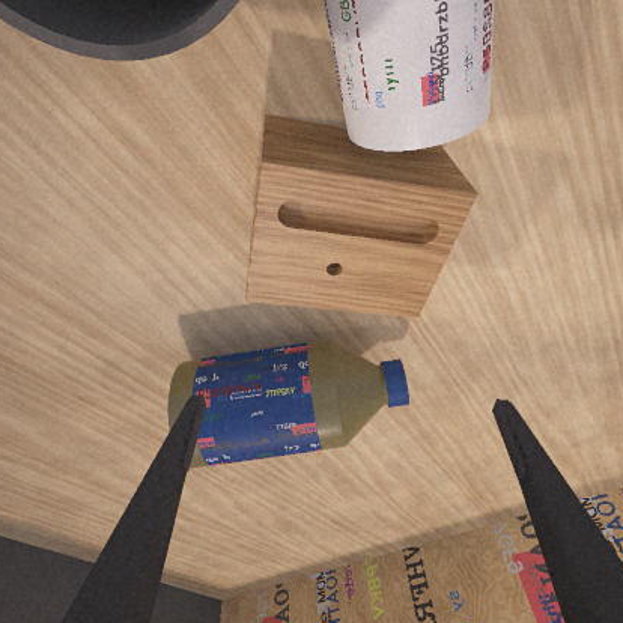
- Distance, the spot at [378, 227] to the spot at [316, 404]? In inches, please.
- 4.6 inches.
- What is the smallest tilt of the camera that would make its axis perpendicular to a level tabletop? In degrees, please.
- 44°.
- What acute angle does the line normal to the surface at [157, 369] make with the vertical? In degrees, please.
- 0°.
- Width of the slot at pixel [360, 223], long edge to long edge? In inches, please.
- 0.5 inches.
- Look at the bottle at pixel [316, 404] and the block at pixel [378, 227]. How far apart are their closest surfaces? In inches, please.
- 2.2 inches.
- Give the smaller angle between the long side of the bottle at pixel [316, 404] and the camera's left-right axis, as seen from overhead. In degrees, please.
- 9°.
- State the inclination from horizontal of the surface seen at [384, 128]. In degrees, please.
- 36°.
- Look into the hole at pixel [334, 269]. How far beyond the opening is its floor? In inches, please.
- 0.3 inches.
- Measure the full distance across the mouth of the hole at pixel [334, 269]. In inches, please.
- 0.3 inches.
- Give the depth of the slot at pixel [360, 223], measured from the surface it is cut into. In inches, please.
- 0.3 inches.
